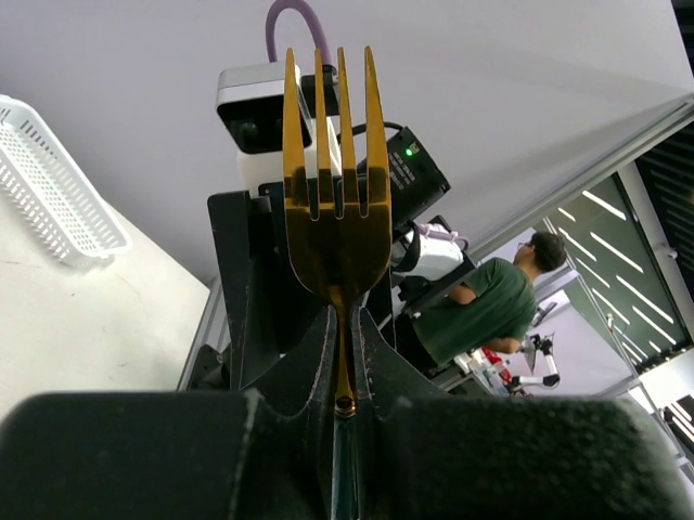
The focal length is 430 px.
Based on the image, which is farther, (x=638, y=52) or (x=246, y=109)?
(x=638, y=52)

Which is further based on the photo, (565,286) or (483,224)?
(565,286)

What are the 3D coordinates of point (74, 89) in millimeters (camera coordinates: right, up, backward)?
(-436, 280, -664)

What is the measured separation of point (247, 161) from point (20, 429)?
0.22 m

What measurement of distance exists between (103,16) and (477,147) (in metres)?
0.64

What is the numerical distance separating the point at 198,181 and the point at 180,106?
128 millimetres

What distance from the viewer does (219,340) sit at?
2.427 feet

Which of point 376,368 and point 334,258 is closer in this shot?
point 376,368

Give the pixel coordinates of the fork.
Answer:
(336, 217)

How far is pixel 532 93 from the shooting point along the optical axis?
738 millimetres

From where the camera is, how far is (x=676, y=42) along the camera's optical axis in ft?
2.36

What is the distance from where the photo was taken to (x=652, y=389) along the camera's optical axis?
4.09 metres

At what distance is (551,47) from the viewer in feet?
2.30

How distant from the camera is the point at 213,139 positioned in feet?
2.37

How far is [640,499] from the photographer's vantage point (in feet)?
0.10

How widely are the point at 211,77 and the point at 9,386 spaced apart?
0.51 meters

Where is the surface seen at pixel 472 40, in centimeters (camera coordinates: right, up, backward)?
(19.8, 36.8, -68.5)

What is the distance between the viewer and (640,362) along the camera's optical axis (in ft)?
14.70
